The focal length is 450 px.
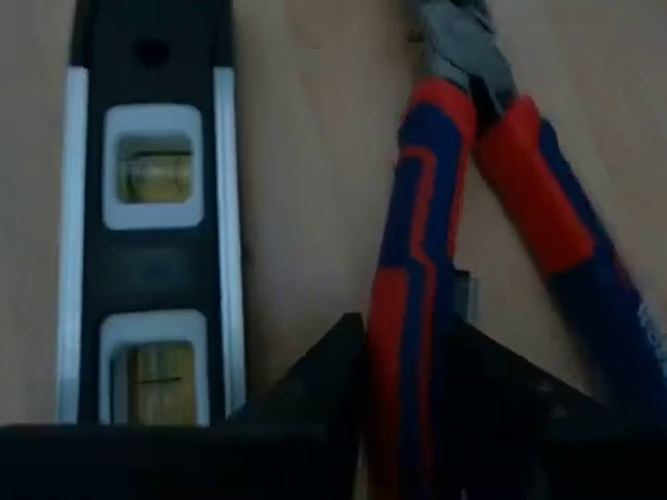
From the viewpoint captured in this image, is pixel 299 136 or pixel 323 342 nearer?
pixel 323 342

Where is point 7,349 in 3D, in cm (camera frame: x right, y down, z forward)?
(-7.8, 2.4, 11.0)

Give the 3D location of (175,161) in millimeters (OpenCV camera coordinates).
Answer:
(-39, -22, 112)

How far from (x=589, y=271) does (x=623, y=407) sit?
37 millimetres

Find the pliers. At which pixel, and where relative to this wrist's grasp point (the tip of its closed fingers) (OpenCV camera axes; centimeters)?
[409,297], offset (0.0, -0.9, -1.7)

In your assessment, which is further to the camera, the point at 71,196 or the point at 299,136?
the point at 299,136

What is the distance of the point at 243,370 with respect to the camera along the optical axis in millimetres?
103

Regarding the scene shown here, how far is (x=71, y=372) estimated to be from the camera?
0.099 meters

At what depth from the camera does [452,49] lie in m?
0.121

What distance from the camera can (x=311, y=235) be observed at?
124 millimetres

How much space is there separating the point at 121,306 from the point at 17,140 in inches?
2.30

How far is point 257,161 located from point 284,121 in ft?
0.048

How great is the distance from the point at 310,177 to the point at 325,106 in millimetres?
23

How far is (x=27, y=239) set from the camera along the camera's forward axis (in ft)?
0.382

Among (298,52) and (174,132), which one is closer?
(174,132)

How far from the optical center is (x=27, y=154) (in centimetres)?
12.1

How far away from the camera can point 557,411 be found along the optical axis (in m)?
0.059

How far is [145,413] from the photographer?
0.100 m
